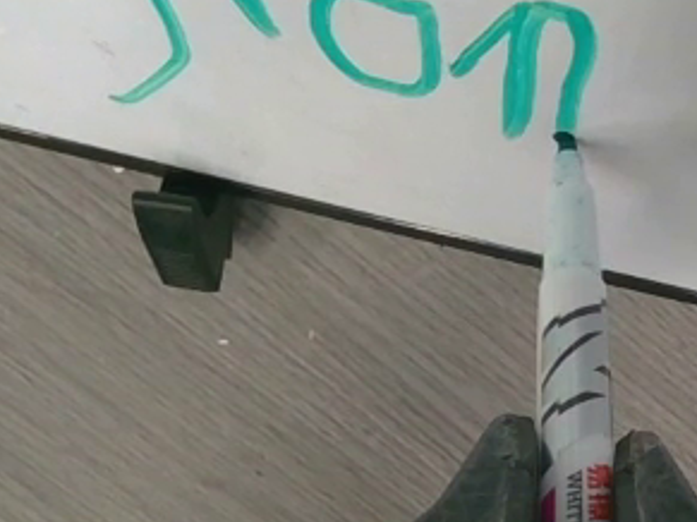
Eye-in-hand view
Prompt: When you look at this photo, can you tell me which of the two, the marker at pixel column 573, row 336 or the surface at column 97, row 8, is positioned farther away from the camera that took it?
(a) the surface at column 97, row 8 (b) the marker at pixel column 573, row 336
Response: (a)

Prompt: Please estimate how far the surface at column 53, row 331 lies from the marker at pixel column 573, row 336.
(a) 0.19 m (b) 0.11 m
Response: (a)

Prompt: Ranking the surface at column 44, row 290 and the surface at column 3, row 132 by distance from the camera, which comes out farther?
(a) the surface at column 3, row 132 (b) the surface at column 44, row 290
Response: (b)

Prompt: Could you estimate how far the surface at column 671, row 149 is from the camera?
(a) 0.16 m (b) 0.09 m
Response: (a)

Prompt: Distance between the surface at column 97, row 8 and the surface at column 44, row 290 please
(a) 0.07 m (b) 0.21 m (c) 0.12 m
Response: (c)

Prompt: Quick one: depth of the surface at column 362, row 329?
(a) 0.27 m (b) 0.54 m (c) 1.08 m
Response: (a)

Prompt: Under 0.14 m from the camera, the surface at column 178, row 348?
(a) Yes (b) No
Response: (b)

